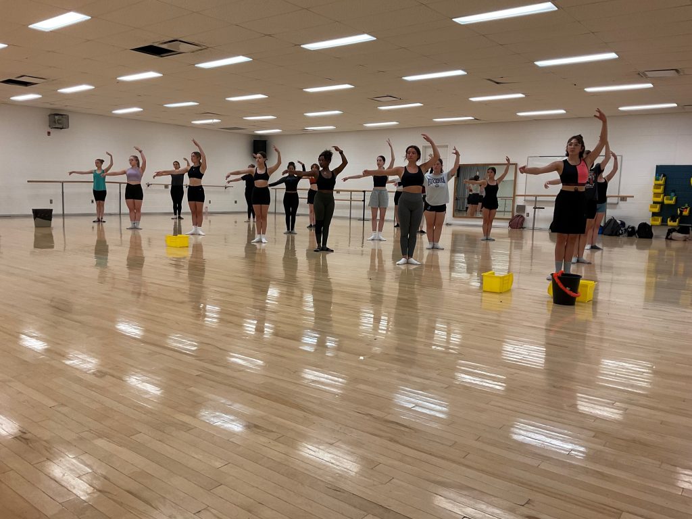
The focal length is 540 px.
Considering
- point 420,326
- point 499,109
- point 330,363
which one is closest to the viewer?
point 330,363

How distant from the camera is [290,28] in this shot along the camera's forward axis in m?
7.12

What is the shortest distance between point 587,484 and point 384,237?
9.53 m

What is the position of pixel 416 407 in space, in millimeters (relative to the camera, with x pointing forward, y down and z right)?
(2379, 656, 313)

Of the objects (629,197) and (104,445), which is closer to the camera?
(104,445)

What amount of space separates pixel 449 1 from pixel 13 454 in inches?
231

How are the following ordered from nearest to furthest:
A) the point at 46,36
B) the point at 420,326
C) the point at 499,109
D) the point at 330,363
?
the point at 330,363
the point at 420,326
the point at 46,36
the point at 499,109

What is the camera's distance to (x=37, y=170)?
52.5ft

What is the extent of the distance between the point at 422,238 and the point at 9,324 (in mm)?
8355

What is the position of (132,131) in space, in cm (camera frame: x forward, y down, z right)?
(1809, -431, -718)

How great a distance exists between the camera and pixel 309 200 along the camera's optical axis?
45.8ft

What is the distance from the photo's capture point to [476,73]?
9523 mm

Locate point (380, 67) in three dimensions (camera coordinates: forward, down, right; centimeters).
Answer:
(918, -328, 59)

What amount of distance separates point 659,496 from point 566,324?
97.1 inches

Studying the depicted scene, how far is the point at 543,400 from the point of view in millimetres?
2510

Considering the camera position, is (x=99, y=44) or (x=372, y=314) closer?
(x=372, y=314)

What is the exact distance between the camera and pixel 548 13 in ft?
20.5

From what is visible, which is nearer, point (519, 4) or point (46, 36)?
point (519, 4)

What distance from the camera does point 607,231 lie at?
45.4 feet

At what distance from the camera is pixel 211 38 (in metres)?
7.66

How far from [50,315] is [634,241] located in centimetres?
1208

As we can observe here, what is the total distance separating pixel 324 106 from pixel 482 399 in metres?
12.2

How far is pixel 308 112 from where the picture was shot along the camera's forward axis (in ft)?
48.9
